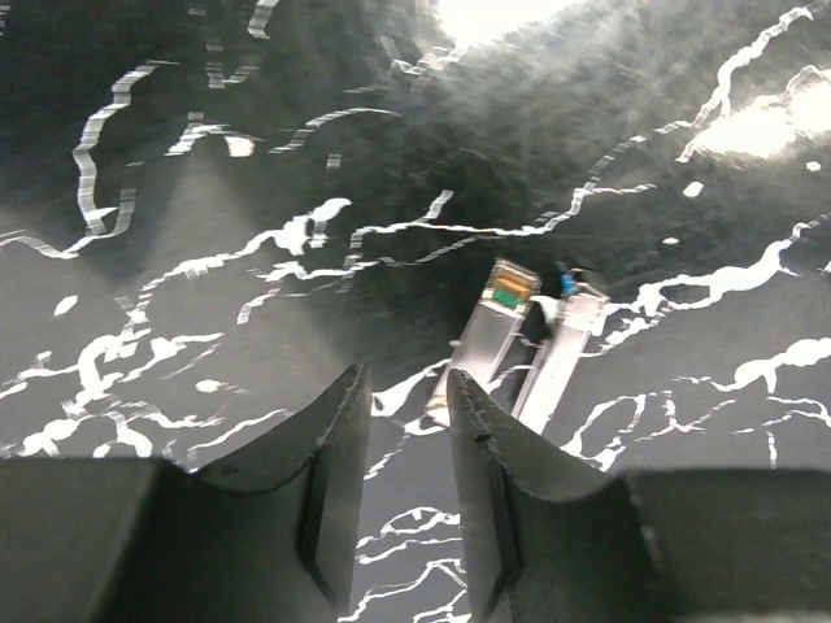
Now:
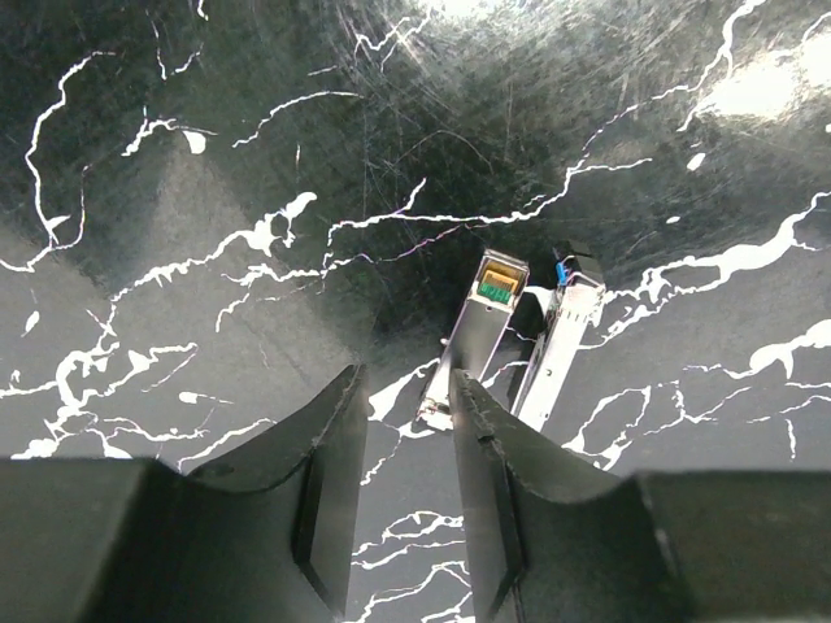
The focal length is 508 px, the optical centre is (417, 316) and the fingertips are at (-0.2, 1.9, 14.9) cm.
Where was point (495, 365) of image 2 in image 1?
[501, 367]
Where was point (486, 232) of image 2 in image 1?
[500, 244]
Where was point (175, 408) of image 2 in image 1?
[194, 395]
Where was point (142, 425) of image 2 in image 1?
[162, 409]
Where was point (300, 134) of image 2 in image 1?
[335, 144]
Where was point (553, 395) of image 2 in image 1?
[555, 399]
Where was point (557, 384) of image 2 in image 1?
[559, 389]
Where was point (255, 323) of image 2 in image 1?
[277, 318]
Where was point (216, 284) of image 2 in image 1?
[242, 279]
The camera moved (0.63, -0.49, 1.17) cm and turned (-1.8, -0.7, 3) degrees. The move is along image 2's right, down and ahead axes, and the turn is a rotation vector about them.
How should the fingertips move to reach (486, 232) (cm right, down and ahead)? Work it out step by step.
In image 1: (500, 244)
Lens distortion: small
Without the rotation = (500, 244) rotated by (1.8, 0.7, -3) degrees = (502, 223)
Parallax in x = 502 - 486 = 16 px
Pixels from centre = 502 - 417 = 85 px
Depth = (focal length * move right - pixels from centre * move ahead) / parallax = (508 * 0.63 - 85 * 1.17) / 16 = (320.04 - 99.45) / 16 = 220.59 / 16 = 13.8 cm
Right of the camera = (x - centre x) * depth / focal length = (486 - 417) * 13.8 / 508 = 1.9 cm
Down from the camera = (y - centre y) * depth / focal length = (232 - 316) * 13.8 / 508 = -2.3 cm
From the fingertips = (right, down, depth) - fingertips = (1.9, -2.3, 13.8) - (-0.2, 1.9, 14.9) = (2.1, -4.2, -1.1) cm
Between the fingers? no
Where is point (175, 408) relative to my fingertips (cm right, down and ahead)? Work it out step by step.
In image 1: (194, 395)
Lens distortion: small
Without the rotation = (194, 395) rotated by (1.8, 0.7, -3) degrees = (206, 390)
Parallax in x = 206 - 175 = 31 px
Pixels from centre = 206 - 417 = -211 px
Depth = (focal length * move right - pixels from centre * move ahead) / parallax = (508 * 0.63 - (-211) * 1.17) / 31 = (320.04 - (-246.87)) / 31 = 566.91 / 31 = 18.3 cm
Right of the camera = (x - centre x) * depth / focal length = (175 - 417) * 18.3 / 508 = -8.7 cm
Down from the camera = (y - centre y) * depth / focal length = (408 - 316) * 18.3 / 508 = 3.3 cm
From the fingertips = (right, down, depth) - fingertips = (-8.7, 3.3, 18.3) - (-0.2, 1.9, 14.9) = (-8.5, 1.4, 3.4) cm
Between the fingers? no
